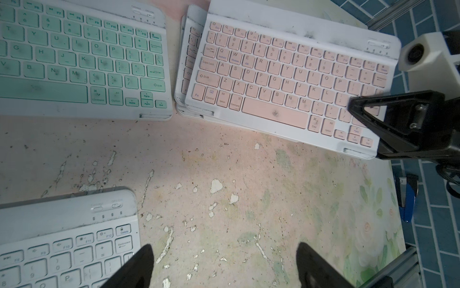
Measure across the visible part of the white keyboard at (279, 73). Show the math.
Actual size ~ 22.4 cm
Opposite edges: (197, 53), (370, 95)
Size in the image = sqrt((370 - 197)**2 + (95 - 53)**2) = 178 px
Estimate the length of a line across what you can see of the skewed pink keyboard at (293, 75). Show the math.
Actual size ~ 10.2 cm
Opposite edges: (281, 123), (302, 44)
Size in the image = sqrt((302 - 281)**2 + (123 - 44)**2) = 82 px
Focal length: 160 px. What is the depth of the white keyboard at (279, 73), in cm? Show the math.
Depth = focal length * actual size / size in the image = 160 * 22.4 / 178 = 20.1 cm
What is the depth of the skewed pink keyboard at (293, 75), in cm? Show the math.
Depth = focal length * actual size / size in the image = 160 * 10.2 / 82 = 19.9 cm
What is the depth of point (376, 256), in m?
0.404
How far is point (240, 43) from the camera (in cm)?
21.6
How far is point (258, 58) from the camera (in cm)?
21.4
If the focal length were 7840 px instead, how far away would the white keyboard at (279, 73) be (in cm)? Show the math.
Depth = focal length * actual size / size in the image = 7840 * 22.4 / 178 = 986.6 cm
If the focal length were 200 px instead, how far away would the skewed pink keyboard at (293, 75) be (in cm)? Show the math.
Depth = focal length * actual size / size in the image = 200 * 10.2 / 82 = 24.9 cm
